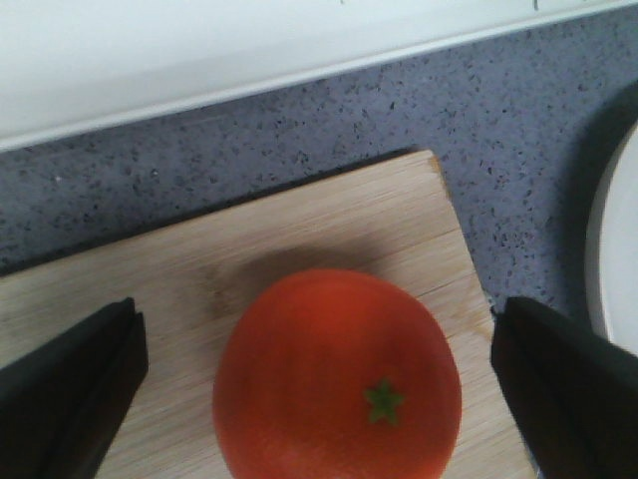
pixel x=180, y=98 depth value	18 centimetres
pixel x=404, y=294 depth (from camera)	14 centimetres
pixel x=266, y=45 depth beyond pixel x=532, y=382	11 centimetres
